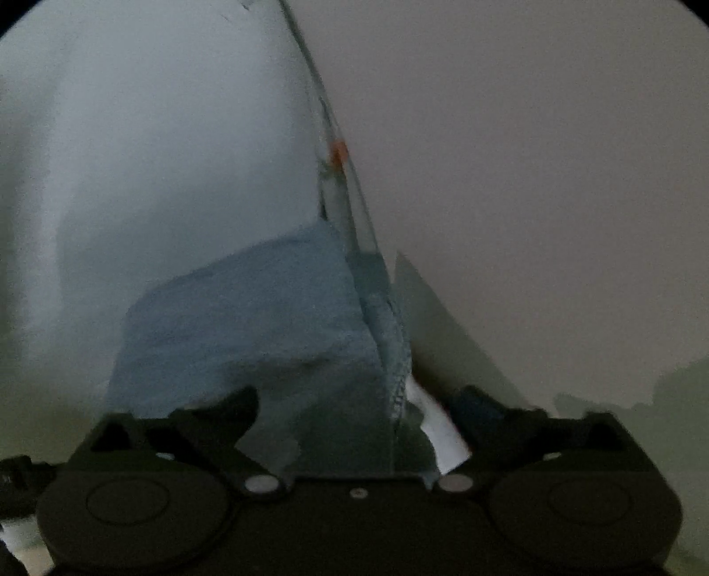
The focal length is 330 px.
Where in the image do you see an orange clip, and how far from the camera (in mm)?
(339, 150), 267 mm

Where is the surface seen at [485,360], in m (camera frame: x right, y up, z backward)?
(0.101, -0.042, -0.255)

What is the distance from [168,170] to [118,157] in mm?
50

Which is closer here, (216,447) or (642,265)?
(216,447)

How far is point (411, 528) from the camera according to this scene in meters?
0.045

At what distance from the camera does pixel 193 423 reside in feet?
0.252

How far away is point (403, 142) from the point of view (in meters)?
0.209

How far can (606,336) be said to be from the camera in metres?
0.147

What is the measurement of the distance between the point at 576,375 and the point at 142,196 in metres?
0.353

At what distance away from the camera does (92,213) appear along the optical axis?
7.96 inches

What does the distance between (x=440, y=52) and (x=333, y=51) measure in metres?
0.108

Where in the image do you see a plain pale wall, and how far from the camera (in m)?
(532, 177), 0.145 m

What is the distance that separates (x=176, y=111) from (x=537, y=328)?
0.320m

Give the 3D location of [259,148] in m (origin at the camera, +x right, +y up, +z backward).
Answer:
(-0.088, 0.139, -0.254)

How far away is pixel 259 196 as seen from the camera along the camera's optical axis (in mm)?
273

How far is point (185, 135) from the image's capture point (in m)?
0.220

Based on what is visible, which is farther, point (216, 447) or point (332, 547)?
point (216, 447)

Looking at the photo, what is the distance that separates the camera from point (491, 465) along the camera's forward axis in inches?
2.40

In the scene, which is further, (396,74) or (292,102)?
(292,102)
